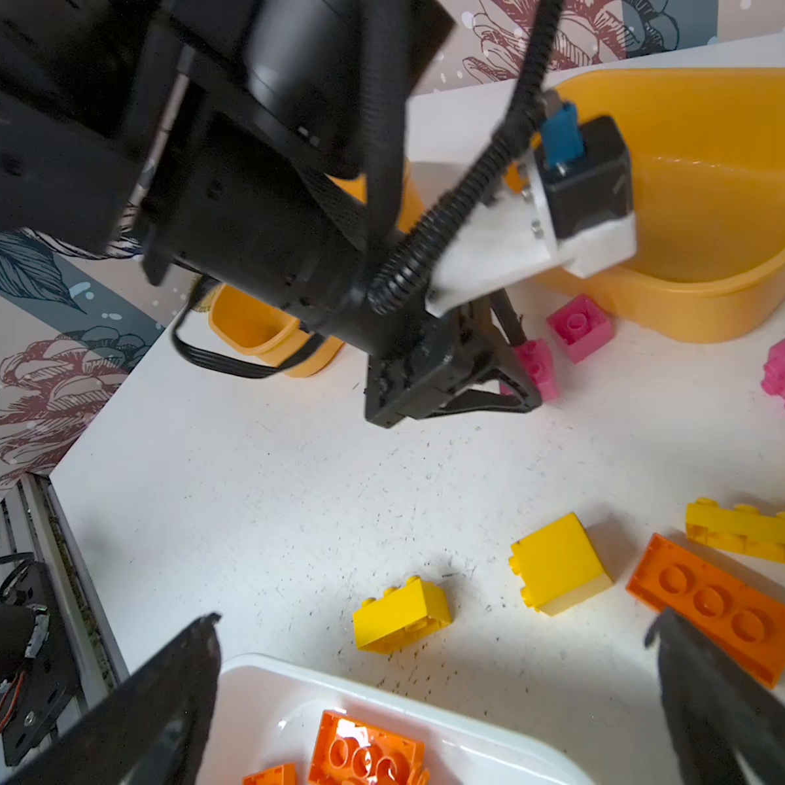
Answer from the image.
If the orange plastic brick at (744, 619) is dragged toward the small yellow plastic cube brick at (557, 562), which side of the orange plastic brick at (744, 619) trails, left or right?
right

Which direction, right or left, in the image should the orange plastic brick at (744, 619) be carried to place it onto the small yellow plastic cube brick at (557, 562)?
left

